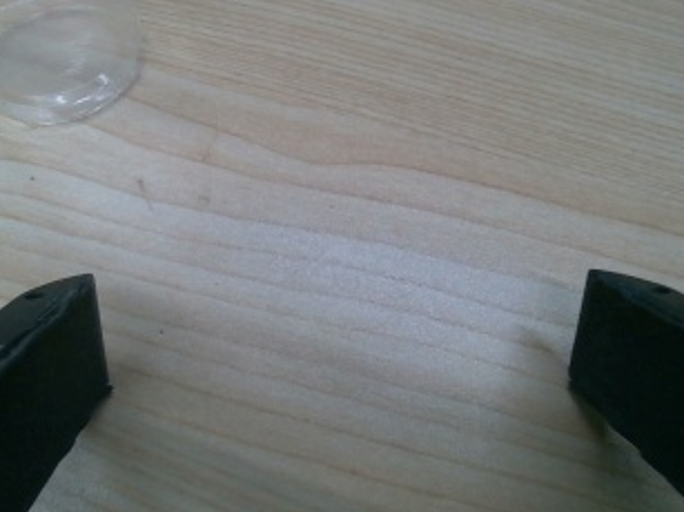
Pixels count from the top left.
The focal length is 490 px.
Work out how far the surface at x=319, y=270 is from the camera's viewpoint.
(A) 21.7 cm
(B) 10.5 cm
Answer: (B)
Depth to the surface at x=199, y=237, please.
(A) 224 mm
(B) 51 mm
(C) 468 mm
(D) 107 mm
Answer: (D)
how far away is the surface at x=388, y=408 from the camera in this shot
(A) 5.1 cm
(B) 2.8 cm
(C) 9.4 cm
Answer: (C)
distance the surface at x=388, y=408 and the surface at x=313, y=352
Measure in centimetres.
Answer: 1.8 cm.
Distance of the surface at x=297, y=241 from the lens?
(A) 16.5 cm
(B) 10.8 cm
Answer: (B)
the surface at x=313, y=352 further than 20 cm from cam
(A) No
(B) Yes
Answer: (A)
